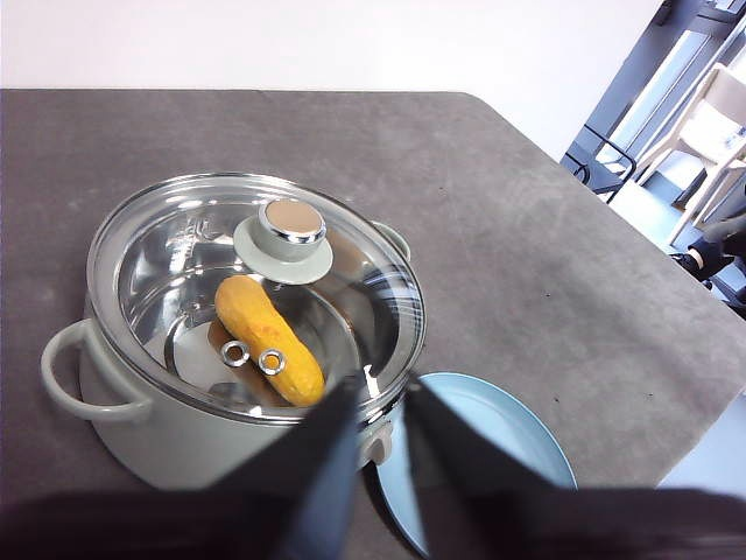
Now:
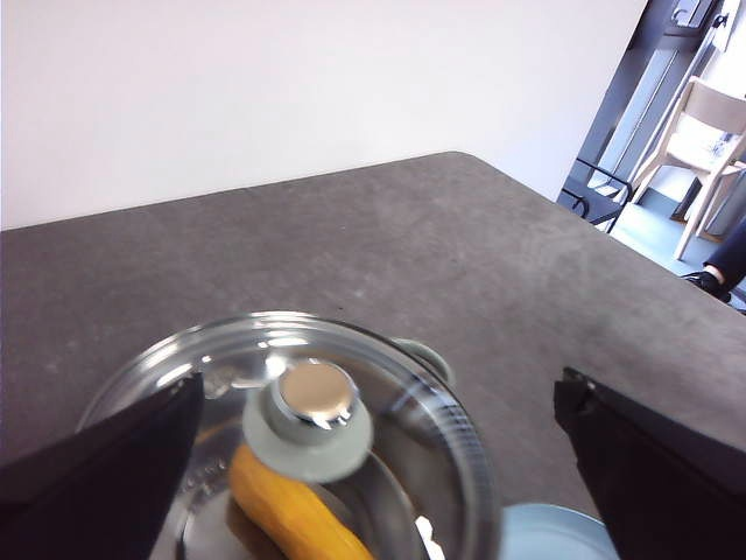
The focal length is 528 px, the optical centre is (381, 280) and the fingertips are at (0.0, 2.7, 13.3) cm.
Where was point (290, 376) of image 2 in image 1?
[275, 204]
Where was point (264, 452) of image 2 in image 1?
[247, 257]
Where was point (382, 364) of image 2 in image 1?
[352, 233]
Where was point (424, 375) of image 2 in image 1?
[385, 246]
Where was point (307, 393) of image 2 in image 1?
[286, 219]
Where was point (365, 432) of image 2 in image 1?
[327, 261]
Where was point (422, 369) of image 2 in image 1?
[385, 242]
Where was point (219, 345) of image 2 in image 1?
[223, 194]
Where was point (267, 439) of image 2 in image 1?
[251, 250]
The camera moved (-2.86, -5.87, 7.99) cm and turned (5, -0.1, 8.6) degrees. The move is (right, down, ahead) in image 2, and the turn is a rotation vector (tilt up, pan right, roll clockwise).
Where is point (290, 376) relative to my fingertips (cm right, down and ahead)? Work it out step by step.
In image 1: (275, 204)
Lens distortion: small
Without the rotation = (275, 204) rotated by (-5, 0.1, -8.6) degrees = (270, 267)
Parallax in y = 267 - 376 = -109 px
Pixels from centre = 267 - 280 = -13 px
Depth = (focal length * move down - pixels from centre * move ahead) / parallax = (528 * (-5.87) - (-13) * 7.99) / (-109) = (-3099.36 - (-103.87)) / (-109) = -2995.49 / (-109) = 27.5 cm
Right of the camera = (x - centre x) * depth / focal length = (290 - 381) * 27.5 / 528 = -4.7 cm
Down from the camera = (y - centre y) * depth / focal length = (376 - 280) * 27.5 / 528 = 5.0 cm
Offset = (right, down, depth) - fingertips = (-4.7, 5.0, 27.5) - (0.0, 2.7, 13.3) = (-4.7, 2.3, 14.2) cm
Between the fingers? no
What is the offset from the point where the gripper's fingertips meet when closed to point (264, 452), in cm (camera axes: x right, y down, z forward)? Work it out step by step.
In image 1: (247, 257)
Lens distortion: small
Without the rotation = (247, 257) rotated by (-5, 0.1, -8.6) degrees = (249, 323)
Parallax in y = 323 - 452 = -129 px
Pixels from centre = 323 - 280 = 43 px
Depth = (focal length * move down - pixels from centre * move ahead) / parallax = (528 * (-5.87) - 43 * 7.99) / (-129) = (-3099.36 - 343.57) / (-129) = -3442.93 / (-129) = 26.7 cm
Right of the camera = (x - centre x) * depth / focal length = (264 - 381) * 26.7 / 528 = -5.9 cm
Down from the camera = (y - centre y) * depth / focal length = (452 - 280) * 26.7 / 528 = 8.7 cm
Offset = (right, down, depth) - fingertips = (-5.9, 8.7, 26.7) - (0.0, 2.7, 13.3) = (-5.9, 6.0, 13.4) cm
Between the fingers? no
